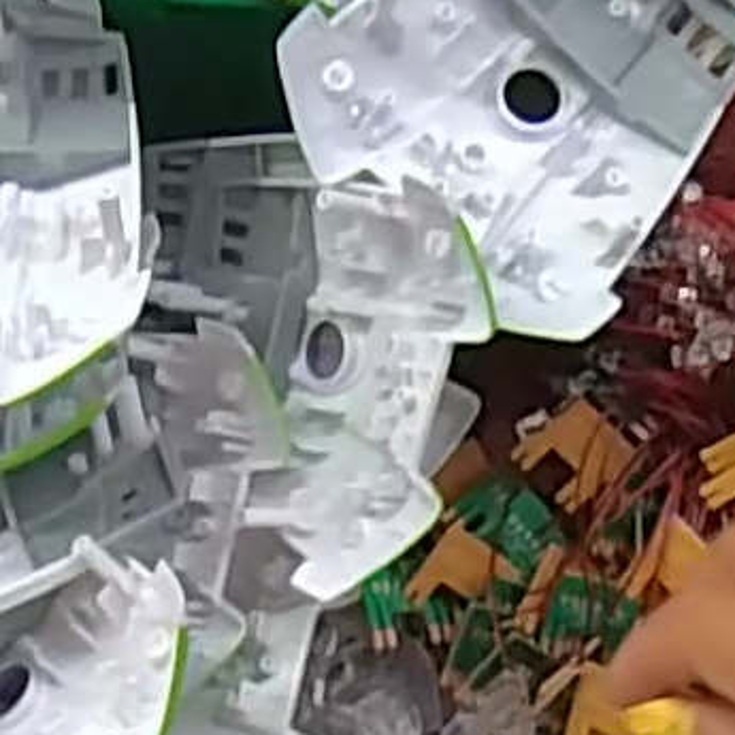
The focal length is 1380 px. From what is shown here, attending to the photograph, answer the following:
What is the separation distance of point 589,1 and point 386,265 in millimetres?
87

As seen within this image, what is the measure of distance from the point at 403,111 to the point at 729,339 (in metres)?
0.102

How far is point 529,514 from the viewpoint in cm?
39.0

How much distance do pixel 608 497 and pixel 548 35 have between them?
124mm

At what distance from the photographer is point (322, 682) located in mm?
386

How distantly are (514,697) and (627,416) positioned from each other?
82 mm

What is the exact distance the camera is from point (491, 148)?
14.20 inches

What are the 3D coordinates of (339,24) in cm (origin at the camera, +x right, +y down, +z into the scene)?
(-0.7, -8.6, 34.7)

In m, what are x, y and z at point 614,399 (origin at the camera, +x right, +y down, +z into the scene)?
(0.068, 0.009, 0.376)

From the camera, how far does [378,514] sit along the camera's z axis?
13.64 inches

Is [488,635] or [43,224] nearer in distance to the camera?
[43,224]

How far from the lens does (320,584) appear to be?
336mm

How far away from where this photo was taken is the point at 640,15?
0.361 m

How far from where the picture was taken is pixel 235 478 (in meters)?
0.363

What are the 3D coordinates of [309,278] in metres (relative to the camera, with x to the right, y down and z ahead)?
(-0.015, -0.024, 0.372)

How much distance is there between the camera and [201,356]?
374mm

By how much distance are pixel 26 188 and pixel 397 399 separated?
0.104m

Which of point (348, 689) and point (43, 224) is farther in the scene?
point (348, 689)

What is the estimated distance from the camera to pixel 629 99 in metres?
0.357

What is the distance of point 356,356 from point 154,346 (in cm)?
5.5
